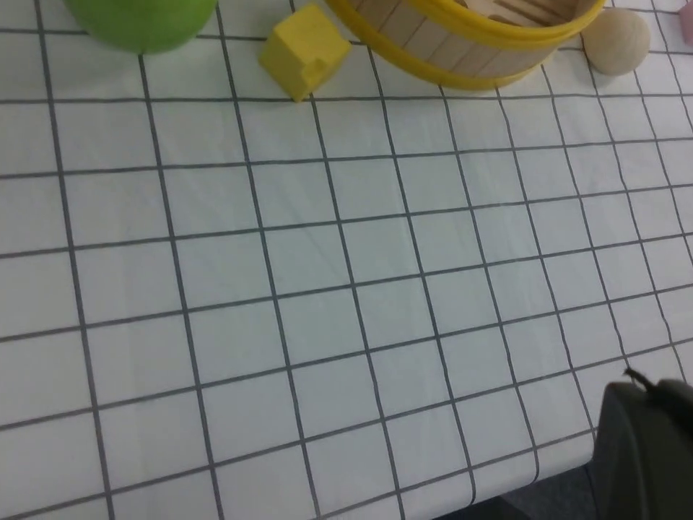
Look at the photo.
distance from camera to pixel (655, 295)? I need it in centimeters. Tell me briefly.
From where the picture was taken, pixel (655, 295) is about 47 cm away.
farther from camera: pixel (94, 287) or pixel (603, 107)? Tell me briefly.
From the camera's viewpoint, the farther of pixel (94, 287) and pixel (603, 107) is pixel (603, 107).
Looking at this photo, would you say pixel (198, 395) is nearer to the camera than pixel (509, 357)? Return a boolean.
True
